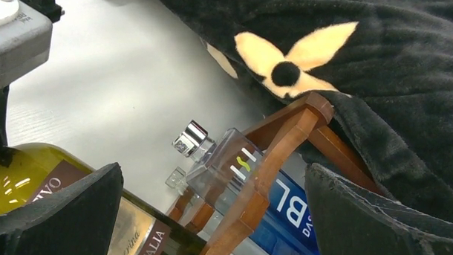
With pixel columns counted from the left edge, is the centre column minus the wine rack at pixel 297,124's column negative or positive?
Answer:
negative
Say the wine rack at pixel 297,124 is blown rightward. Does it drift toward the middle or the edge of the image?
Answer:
the edge
